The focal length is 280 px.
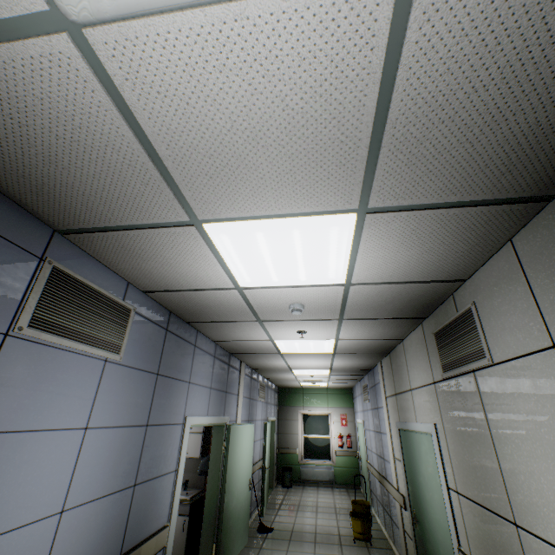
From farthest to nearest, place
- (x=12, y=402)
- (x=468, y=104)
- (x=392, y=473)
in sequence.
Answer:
(x=392, y=473)
(x=12, y=402)
(x=468, y=104)

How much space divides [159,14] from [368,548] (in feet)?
25.4

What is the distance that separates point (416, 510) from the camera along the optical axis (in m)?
3.88

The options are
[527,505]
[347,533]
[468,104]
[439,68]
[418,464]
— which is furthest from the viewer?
[347,533]

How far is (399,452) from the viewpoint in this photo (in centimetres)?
468

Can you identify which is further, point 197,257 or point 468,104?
point 197,257

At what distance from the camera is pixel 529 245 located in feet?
5.48

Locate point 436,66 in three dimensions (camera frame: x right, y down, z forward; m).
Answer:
(0.53, -0.71, 0.93)

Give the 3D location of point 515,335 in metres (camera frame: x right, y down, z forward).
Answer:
(1.56, 0.38, 1.82)

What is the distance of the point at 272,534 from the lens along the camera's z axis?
19.0ft

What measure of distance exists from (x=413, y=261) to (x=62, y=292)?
2506mm

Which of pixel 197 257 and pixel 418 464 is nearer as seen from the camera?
pixel 197 257

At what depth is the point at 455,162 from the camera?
4.19 ft

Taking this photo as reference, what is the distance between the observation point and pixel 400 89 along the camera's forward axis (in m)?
1.00

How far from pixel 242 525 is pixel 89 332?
5.24 meters

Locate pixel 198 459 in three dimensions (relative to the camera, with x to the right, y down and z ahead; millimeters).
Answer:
(-1535, 3514, 5367)

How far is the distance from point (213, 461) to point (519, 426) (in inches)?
177

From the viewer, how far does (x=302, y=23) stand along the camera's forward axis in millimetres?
840

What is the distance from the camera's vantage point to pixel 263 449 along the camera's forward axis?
730cm

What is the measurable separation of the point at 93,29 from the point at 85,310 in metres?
1.80

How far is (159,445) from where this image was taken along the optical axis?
2.96 metres

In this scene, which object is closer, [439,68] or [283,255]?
[439,68]

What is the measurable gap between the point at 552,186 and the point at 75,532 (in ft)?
11.8
